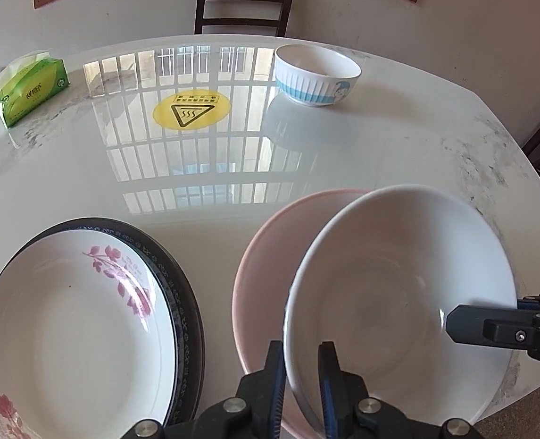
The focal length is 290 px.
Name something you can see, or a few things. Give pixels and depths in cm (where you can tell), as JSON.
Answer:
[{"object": "small blue-striped bowl", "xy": [318, 75], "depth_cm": 30.5}, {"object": "floral white plate", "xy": [70, 341], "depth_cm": 15.5}, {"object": "yellow warning sticker", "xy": [191, 109], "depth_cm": 33.9}, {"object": "dark-rimmed plate", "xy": [185, 305], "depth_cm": 16.7}, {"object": "white ribbed bowl", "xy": [395, 295], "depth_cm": 14.3}, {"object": "dark chair", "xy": [244, 0]}]

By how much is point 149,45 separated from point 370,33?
37.84 inches

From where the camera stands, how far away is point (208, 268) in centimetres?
21.6

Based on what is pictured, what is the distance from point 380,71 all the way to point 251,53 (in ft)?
0.839

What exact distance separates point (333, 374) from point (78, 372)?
0.569 feet

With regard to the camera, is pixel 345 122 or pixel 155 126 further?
pixel 345 122

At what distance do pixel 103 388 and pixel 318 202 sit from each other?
0.178 meters

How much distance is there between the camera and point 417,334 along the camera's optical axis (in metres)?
0.137

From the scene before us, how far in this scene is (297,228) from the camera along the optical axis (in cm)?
14.6

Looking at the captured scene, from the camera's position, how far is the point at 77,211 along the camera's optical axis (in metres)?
0.234

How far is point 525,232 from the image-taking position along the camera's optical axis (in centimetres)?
30.6

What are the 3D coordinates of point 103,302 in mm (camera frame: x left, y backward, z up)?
(118, -173, -52)

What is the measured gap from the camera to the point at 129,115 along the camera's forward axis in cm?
32.5

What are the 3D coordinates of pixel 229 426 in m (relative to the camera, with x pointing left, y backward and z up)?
(0.012, -0.061, -0.053)

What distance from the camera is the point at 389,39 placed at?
103.8 centimetres

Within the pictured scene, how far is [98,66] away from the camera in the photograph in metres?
0.424

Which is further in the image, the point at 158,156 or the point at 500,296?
the point at 158,156

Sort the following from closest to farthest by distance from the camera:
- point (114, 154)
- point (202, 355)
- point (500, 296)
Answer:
point (500, 296)
point (202, 355)
point (114, 154)
